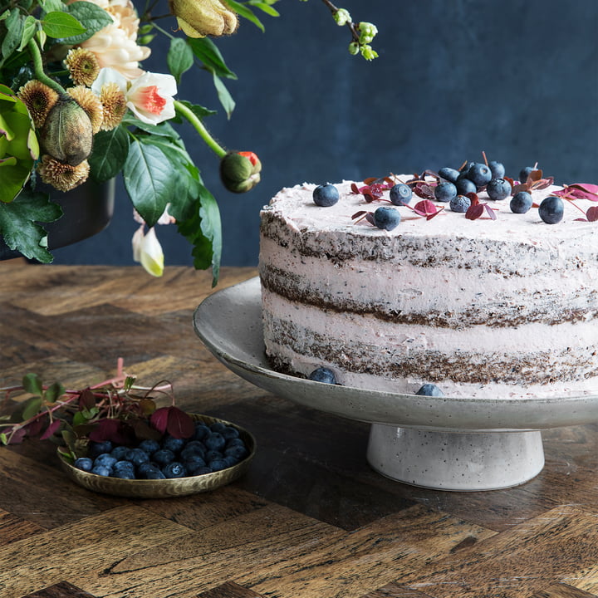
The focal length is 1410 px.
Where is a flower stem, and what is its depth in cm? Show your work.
Pixel: (199, 129)
Opposite edges: (175, 100), (223, 156)
Size in pixels = sqrt((223 - 175)^2 + (156 - 100)^2) = 74 px
Real size: about 4.6 cm
Distance from the camera = focal length * real size / size in pixels = 1410 * 4.6 / 74 = 87.6 cm
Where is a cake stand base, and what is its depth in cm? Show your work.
Pixel: (455, 457)
Opposite edges: (367, 453), (543, 462)
Size in pixels = sqrt((543 - 367)^2 + (462 - 453)^2) = 176 px
Real size: about 11.0 cm
Distance from the camera = focal length * real size / size in pixels = 1410 * 11.0 / 176 = 88.1 cm
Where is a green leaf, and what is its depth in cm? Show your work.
Pixel: (203, 232)
Opposite edges: (198, 184), (213, 286)
Size in pixels = sqrt((213 - 198)^2 + (286 - 184)^2) = 103 px
Real size: about 6.6 cm
Distance from the camera = focal length * real size / size in pixels = 1410 * 6.6 / 103 = 90.3 cm
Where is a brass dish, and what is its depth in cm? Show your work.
Pixel: (166, 483)
Opposite edges: (75, 482), (252, 457)
Size in pixels = sqrt((252 - 75)^2 + (482 - 457)^2) = 179 px
Real size: about 10.8 cm
Distance from the camera = focal length * real size / size in pixels = 1410 * 10.8 / 179 = 85.1 cm
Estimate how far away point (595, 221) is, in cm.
85.7
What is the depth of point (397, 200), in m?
0.88
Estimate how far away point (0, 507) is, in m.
0.84
